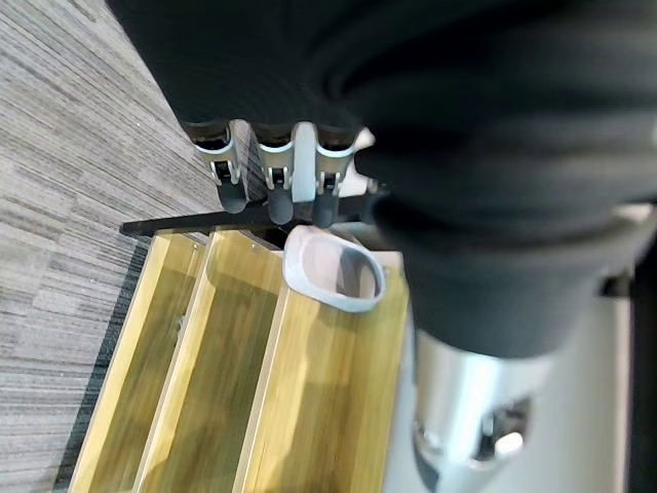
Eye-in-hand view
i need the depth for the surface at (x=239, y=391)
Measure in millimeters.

About 557 millimeters.

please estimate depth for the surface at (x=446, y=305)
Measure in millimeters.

I'd estimate 63 millimeters.

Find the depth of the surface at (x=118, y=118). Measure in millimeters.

639 millimeters or so.

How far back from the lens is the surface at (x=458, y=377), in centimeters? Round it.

Estimated at 7 centimeters.

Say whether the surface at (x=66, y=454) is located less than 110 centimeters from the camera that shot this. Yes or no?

Yes

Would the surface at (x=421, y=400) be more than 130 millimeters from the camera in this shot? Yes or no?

No

